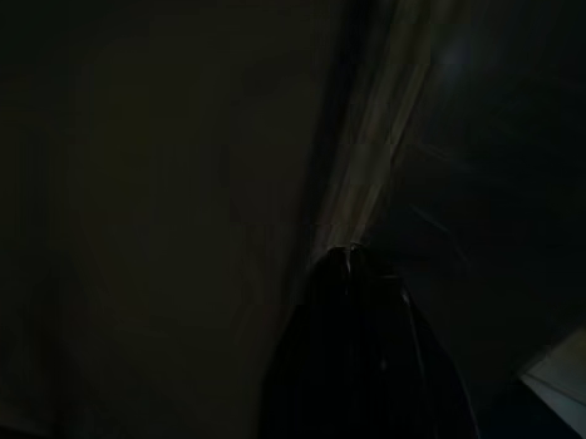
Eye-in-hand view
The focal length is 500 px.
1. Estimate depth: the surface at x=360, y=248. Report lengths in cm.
Roughly 8.5 cm from the viewpoint.
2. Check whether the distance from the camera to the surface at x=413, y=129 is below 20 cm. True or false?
True
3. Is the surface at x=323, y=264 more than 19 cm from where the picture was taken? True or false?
False
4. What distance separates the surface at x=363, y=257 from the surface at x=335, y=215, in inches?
My estimate is 1.0 in.
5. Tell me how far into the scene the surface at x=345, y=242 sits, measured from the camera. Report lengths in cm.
Its depth is about 11.2 cm.
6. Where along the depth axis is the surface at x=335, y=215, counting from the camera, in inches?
It's 4.3 in away.
